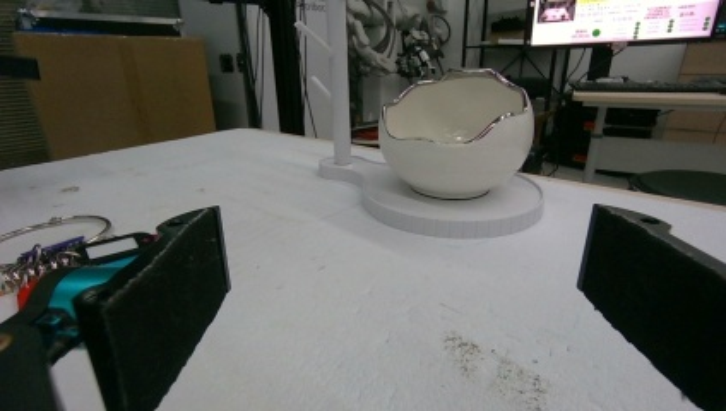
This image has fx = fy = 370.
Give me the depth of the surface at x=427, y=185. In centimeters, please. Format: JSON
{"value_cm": 31.8}

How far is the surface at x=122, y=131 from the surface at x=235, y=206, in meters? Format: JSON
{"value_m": 1.261}

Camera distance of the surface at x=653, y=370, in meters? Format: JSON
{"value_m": 0.162}

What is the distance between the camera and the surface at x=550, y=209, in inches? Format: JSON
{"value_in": 13.0}

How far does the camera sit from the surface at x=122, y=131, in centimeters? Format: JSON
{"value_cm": 134.1}

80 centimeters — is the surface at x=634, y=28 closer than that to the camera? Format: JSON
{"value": false}

